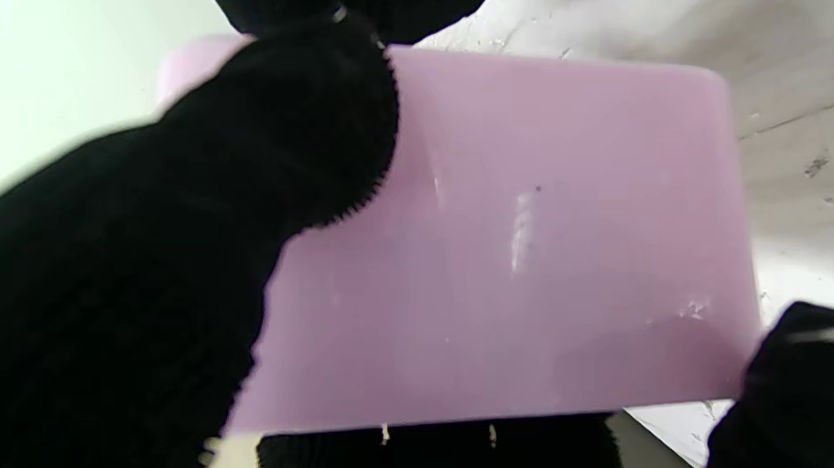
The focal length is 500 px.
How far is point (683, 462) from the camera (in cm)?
43.6
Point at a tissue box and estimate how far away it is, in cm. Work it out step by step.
Pixel: (507, 254)
Opposite edges: (470, 53), (496, 418)
Apparent span = √((496 − 470)² + (418 − 53)²) = 366 px
Physical span ≈ 7.0 cm
Distance = focal length × physical span / apparent span = 500 × 7.0 / 366 = 9.6 cm
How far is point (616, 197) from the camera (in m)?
0.099
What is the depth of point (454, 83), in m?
0.095
